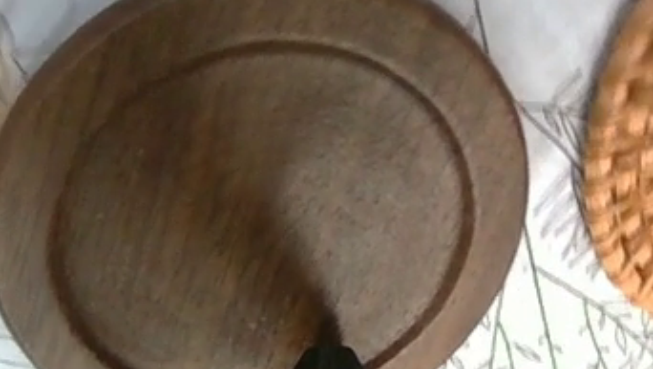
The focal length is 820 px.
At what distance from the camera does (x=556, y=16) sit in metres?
0.136

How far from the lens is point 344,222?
134mm

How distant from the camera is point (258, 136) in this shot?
12.5cm

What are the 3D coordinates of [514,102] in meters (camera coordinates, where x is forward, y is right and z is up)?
(0.141, 0.032, 0.014)

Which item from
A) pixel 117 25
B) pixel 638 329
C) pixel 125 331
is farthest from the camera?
pixel 638 329

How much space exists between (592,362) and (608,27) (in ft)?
0.251

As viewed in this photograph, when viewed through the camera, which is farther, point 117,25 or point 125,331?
point 125,331

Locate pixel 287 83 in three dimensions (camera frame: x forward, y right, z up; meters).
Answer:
(0.122, -0.006, 0.015)

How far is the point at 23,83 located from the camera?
0.393ft

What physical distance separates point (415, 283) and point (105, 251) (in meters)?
0.053

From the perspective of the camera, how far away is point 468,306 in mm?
149

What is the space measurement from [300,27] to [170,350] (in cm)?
5.9

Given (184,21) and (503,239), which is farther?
(503,239)

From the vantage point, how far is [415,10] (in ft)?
0.402

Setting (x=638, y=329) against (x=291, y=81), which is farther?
(x=638, y=329)

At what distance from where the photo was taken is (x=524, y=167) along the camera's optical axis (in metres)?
0.138

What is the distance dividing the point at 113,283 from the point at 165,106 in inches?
1.22

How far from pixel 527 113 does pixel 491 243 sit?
23 millimetres

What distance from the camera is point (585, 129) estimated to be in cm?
14.7

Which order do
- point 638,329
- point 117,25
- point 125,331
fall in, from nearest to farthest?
point 117,25, point 125,331, point 638,329

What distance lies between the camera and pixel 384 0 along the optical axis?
0.396ft

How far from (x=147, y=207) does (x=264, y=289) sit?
0.024m

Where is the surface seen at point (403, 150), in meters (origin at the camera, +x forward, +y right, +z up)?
(0.131, 0.012, 0.005)
